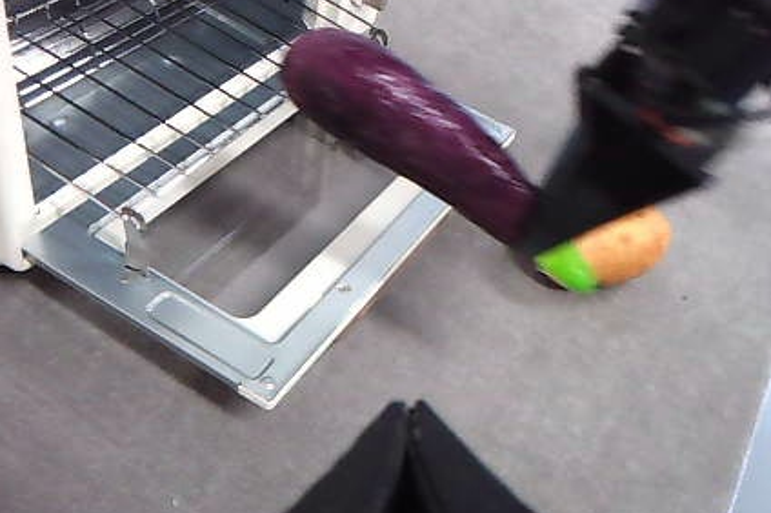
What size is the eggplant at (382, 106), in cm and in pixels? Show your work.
True size ≈ 13.5 cm
Edge pixels: (291, 48), (535, 204)
Size in pixels = √((535 - 291)² + (204 - 48)²) = 290 px
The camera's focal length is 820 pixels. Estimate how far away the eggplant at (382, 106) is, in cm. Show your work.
Depth = focal length × true size / size in pixels = 820 × 13.5 / 290 = 38.2 cm
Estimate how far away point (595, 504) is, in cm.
45.2
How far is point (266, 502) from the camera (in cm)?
41.4
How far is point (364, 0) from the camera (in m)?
0.619
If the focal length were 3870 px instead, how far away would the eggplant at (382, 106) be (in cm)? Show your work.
Depth = focal length × true size / size in pixels = 3870 × 13.5 / 290 = 180.2 cm
